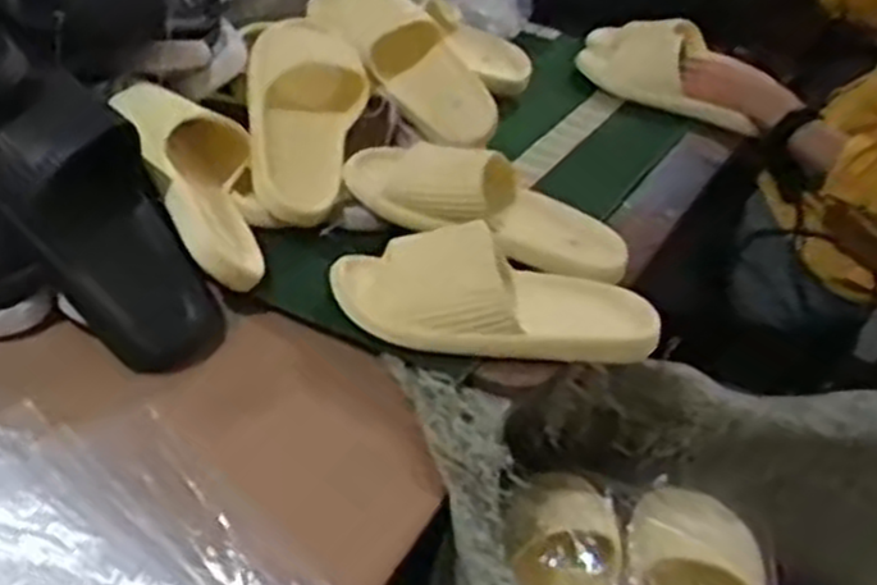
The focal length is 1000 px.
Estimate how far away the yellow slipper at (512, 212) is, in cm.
92.7
